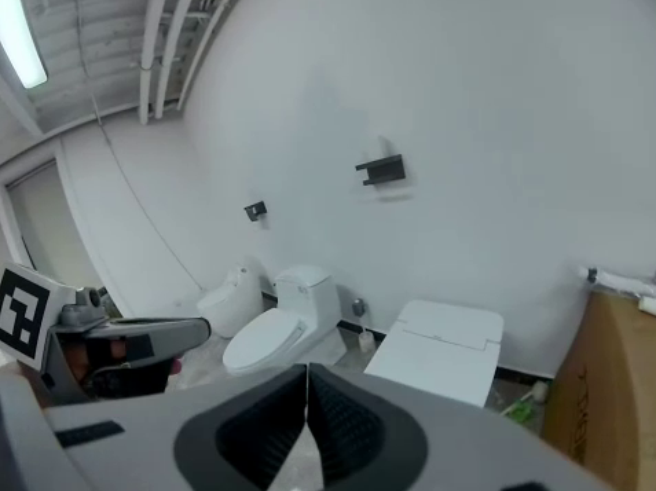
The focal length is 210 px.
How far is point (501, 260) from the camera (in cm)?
61.2
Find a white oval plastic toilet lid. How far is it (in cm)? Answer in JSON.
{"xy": [272, 329], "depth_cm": 111.0}
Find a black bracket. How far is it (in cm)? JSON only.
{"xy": [383, 171], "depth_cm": 77.8}
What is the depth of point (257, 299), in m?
2.007
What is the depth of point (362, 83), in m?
0.671
